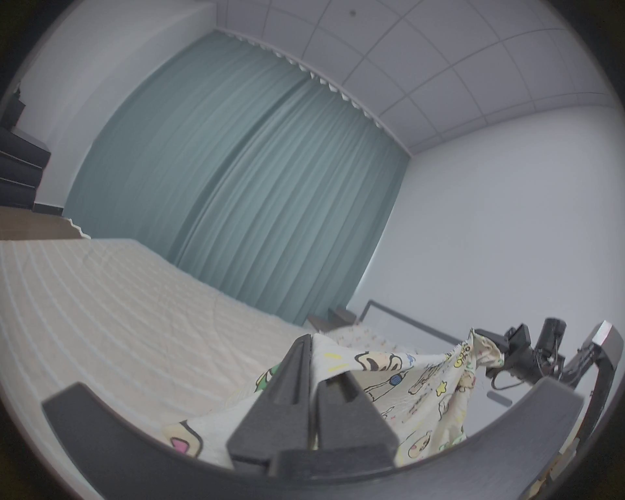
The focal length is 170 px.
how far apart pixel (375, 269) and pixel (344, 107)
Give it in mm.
1949 millimeters
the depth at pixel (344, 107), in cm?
164 centimeters
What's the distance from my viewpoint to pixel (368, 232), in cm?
182 centimeters
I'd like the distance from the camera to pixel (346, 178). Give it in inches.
66 inches
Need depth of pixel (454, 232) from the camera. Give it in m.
1.07 meters
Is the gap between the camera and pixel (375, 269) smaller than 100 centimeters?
No
